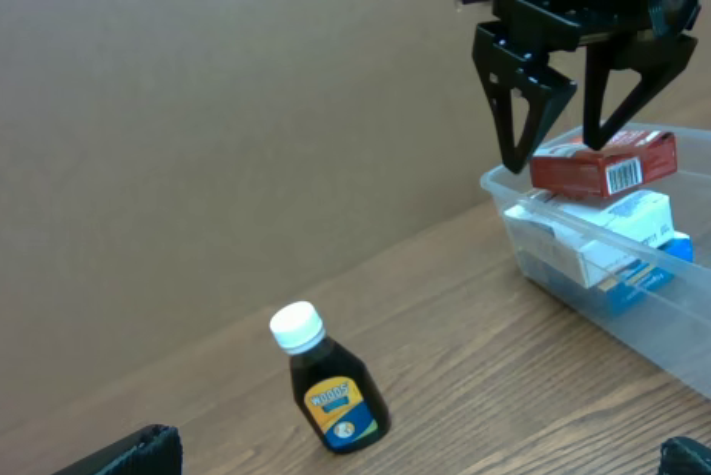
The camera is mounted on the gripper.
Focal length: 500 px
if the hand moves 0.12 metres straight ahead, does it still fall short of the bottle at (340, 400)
Yep
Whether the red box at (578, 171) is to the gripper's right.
Yep
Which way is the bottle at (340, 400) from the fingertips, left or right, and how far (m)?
Left 0.051 metres
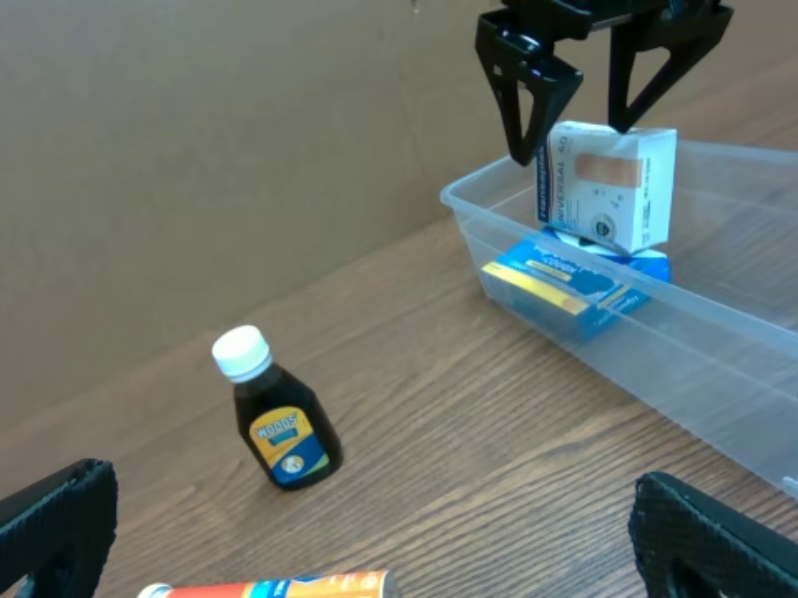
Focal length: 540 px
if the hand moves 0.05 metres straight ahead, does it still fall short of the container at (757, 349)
Yep
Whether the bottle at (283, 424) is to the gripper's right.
Nope
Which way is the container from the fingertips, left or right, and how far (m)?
Right 0.149 metres
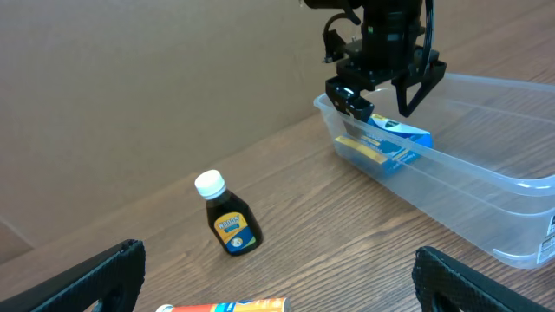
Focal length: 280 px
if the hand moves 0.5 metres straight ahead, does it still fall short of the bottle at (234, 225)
Nope
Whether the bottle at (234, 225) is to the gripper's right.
Nope
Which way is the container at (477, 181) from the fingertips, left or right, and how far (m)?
Right 0.145 metres
